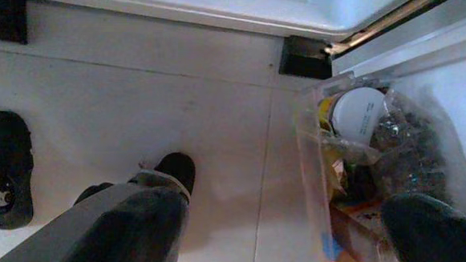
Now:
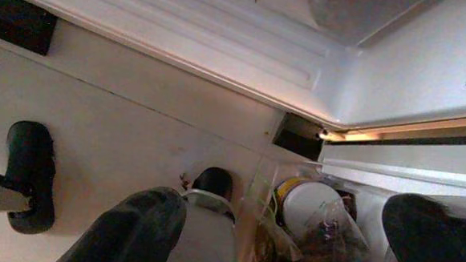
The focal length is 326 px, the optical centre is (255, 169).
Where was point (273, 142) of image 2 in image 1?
[280, 72]
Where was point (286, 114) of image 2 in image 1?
[285, 39]
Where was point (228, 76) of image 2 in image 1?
[222, 10]
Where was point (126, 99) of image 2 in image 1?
[123, 68]
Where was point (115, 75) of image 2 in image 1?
[105, 46]
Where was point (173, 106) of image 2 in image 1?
[172, 62]
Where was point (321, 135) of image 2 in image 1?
[326, 50]
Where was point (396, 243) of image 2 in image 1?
on the gripper
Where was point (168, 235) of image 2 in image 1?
on the gripper
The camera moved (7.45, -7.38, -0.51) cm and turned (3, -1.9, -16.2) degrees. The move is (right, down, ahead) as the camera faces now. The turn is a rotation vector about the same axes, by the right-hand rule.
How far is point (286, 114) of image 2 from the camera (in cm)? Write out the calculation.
Same point in image 1: (285, 39)
Lens distortion: small
Corrected for the turn = (285, 39) rotated by (-3, 1.9, 16.2) degrees = (327, 72)
Parallax in y = 72 - 114 = -42 px
Pixels from centre = 72 - 169 = -97 px
Depth = (focal length * move down - pixels from centre * move ahead) / parallax = (326 * (-7.38) - (-97) * (-0.51)) / (-42) = (-2405.88 - 49.47) / (-42) = -2455.35 / (-42) = 58.5 cm
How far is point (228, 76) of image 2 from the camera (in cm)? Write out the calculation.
Same point in image 1: (222, 10)
Lens distortion: small
Corrected for the turn = (222, 10) rotated by (-3, 1.9, 16.2) degrees = (276, 29)
Parallax in x = 276 - 228 = 48 px
Pixels from centre = 276 - 255 = 21 px
Depth = (focal length * move right - pixels from centre * move ahead) / parallax = (326 * 7.45 - 21 * (-0.51)) / 48 = (2428.7 - (-10.71)) / 48 = 2439.41 / 48 = 50.8 cm
